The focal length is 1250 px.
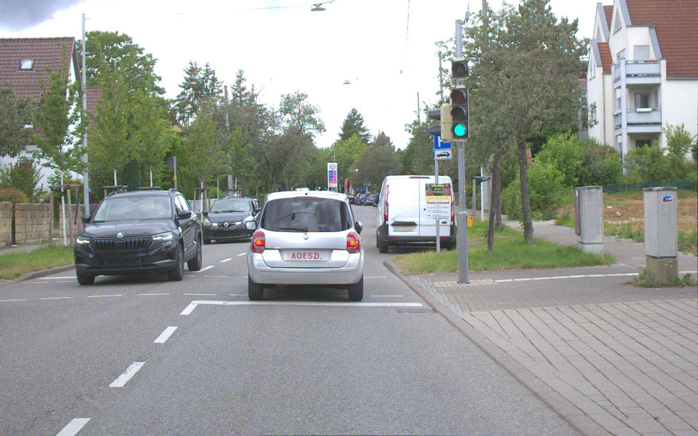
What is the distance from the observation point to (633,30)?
74.3m

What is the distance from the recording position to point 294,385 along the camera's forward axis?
10.3 meters

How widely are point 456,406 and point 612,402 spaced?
116cm

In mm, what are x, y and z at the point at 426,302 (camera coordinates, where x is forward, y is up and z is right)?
(18256, -1292, 1167)

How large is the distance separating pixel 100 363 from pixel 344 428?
3774 mm

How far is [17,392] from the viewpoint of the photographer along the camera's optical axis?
1011cm

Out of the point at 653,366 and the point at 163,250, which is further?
the point at 163,250

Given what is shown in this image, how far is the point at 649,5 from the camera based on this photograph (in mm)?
74429

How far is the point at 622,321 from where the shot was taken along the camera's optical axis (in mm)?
14328

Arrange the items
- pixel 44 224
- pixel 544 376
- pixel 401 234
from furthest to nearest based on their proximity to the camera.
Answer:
pixel 44 224
pixel 401 234
pixel 544 376

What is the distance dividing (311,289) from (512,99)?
34.2ft

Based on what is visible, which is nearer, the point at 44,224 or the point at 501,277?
the point at 501,277

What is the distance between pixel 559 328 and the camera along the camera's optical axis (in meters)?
14.1

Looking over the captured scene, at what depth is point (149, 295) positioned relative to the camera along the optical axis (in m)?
19.3

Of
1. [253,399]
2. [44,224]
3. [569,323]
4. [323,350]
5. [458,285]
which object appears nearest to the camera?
[253,399]

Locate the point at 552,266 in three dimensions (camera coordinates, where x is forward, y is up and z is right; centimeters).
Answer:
(2282, -95, 377)

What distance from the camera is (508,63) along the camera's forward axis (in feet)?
96.7

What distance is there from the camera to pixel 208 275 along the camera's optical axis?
23825 mm

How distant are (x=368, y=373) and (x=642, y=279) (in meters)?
10.2

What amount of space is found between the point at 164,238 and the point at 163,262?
41 cm

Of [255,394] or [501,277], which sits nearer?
[255,394]

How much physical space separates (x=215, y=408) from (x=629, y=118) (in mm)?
65766

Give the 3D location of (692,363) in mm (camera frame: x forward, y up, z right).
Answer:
(11110, -1328, 3082)
